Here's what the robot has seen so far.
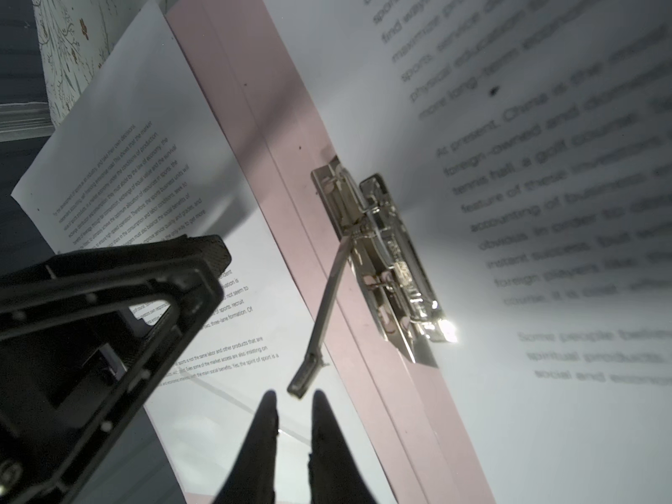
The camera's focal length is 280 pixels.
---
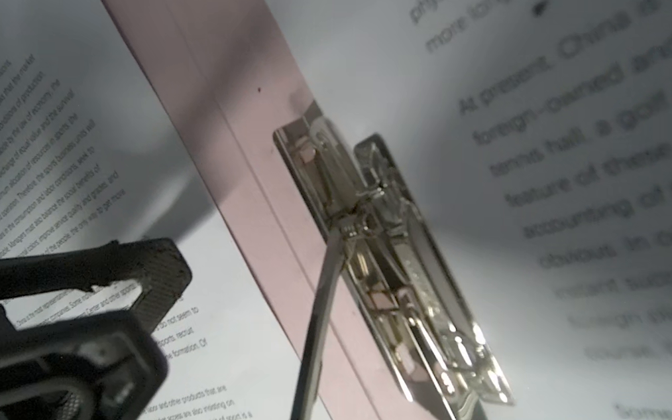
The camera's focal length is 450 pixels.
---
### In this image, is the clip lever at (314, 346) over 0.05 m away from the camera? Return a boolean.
true

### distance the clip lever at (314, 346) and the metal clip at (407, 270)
0.029 m

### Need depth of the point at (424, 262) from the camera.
0.109 m

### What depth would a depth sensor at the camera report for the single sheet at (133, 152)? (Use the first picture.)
0.154 m

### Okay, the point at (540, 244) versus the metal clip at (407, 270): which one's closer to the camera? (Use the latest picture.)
the point at (540, 244)

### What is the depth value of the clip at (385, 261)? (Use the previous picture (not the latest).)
0.122 m

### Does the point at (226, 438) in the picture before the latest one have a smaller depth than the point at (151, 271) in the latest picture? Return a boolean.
false

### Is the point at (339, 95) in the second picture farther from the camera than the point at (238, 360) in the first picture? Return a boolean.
false

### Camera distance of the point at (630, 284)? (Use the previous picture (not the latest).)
0.084 m

